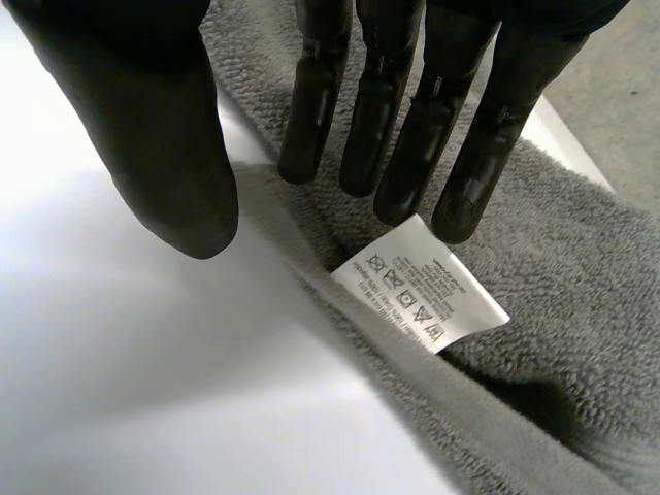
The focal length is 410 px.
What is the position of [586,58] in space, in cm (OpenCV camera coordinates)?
(44.9, -32.1, 69.5)

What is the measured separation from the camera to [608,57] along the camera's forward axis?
2.188 ft

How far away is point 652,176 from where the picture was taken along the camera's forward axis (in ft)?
1.982

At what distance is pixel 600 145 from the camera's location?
0.662 metres

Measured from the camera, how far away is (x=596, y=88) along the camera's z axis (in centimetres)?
67.7

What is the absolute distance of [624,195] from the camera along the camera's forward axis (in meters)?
0.628

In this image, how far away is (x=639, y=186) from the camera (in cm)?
61.5

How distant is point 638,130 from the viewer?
0.623 meters

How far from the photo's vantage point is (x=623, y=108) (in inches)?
25.30

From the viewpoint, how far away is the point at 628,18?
2.133ft
